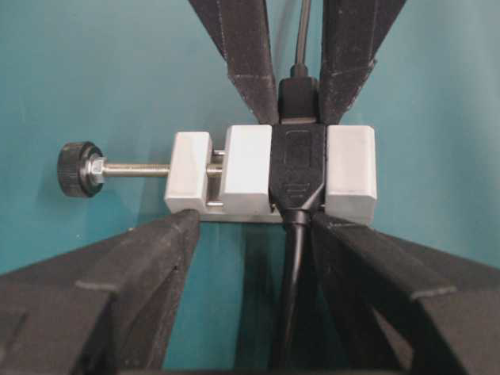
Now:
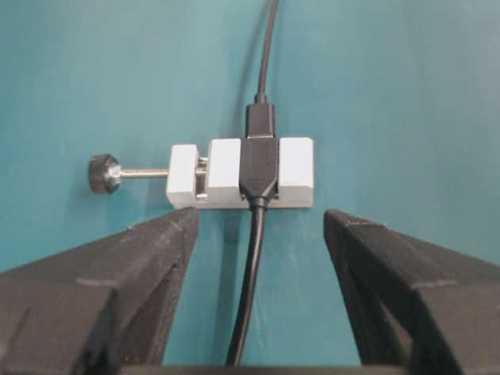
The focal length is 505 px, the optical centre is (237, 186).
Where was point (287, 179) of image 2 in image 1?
[338, 185]
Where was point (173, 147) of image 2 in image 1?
[178, 134]
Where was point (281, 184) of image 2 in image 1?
[330, 192]
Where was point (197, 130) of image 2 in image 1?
[211, 112]
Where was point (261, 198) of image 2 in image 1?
[300, 212]
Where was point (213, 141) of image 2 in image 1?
[233, 127]
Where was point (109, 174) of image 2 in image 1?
[88, 169]
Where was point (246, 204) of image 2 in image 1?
[279, 218]
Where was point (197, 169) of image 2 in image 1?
[210, 166]
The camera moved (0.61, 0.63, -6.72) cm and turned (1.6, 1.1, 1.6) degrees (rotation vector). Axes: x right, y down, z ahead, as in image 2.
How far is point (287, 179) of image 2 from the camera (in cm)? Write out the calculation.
Match in image 1: (338, 185)
Lens distortion: small
Without the rotation = (338, 185) rotated by (-1.6, -1.1, -1.6) degrees = (328, 196)
Disparity in x = 328 - 287 = 41 px
Pixels from centre = 328 - 237 = 91 px
Depth = (focal length × move right - pixels from centre × move ahead) / disparity = (505 × 0.61 - 91 × (-6.72)) / 41 = (308.05 - (-611.52)) / 41 = 919.57 / 41 = 22.4 cm
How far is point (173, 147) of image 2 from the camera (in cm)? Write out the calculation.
Match in image 1: (178, 134)
Lens distortion: small
Without the rotation = (178, 134) rotated by (-1.6, -1.1, -1.6) degrees = (167, 150)
Disparity in x = 167 - 173 = -6 px, too small to triangulate
Estimated depth ≈ 24.4 cm
